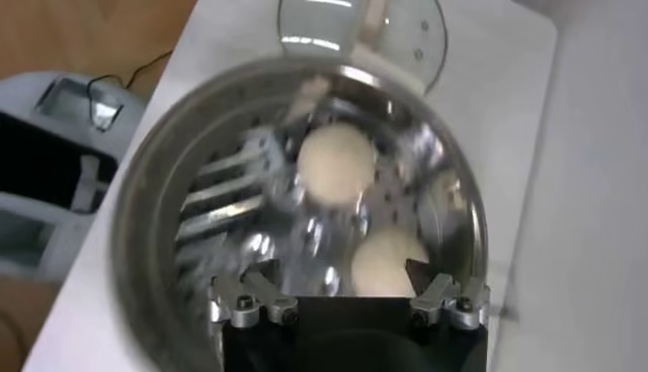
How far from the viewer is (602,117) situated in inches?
18.24

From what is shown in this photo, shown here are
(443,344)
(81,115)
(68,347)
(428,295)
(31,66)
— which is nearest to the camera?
(443,344)

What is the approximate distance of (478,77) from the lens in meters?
0.558

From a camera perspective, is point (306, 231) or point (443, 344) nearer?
point (443, 344)

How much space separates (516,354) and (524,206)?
225 mm

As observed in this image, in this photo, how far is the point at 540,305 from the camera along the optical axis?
1.489ft

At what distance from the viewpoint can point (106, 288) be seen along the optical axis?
42.0 centimetres

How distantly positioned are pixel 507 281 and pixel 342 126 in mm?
385

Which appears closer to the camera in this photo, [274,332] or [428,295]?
[274,332]

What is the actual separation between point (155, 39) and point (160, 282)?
122.5 centimetres

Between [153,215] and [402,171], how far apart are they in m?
0.239

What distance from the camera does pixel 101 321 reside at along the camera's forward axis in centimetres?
41.2

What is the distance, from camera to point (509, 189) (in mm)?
540

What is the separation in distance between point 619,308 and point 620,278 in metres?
0.033

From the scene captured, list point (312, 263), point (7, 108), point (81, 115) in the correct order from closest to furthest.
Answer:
1. point (312, 263)
2. point (7, 108)
3. point (81, 115)

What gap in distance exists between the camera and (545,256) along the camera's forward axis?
0.477m

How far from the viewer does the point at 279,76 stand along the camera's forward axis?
289 mm

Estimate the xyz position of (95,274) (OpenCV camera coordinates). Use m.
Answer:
(-0.297, 0.111, 0.420)

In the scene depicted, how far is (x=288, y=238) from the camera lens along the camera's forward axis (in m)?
0.322

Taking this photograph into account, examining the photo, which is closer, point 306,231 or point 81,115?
point 306,231

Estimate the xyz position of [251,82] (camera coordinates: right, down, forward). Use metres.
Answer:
(-0.065, -0.089, 0.280)

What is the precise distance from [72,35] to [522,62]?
142.5 cm

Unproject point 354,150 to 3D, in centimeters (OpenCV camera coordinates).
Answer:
(2.5, -3.5, 31.3)
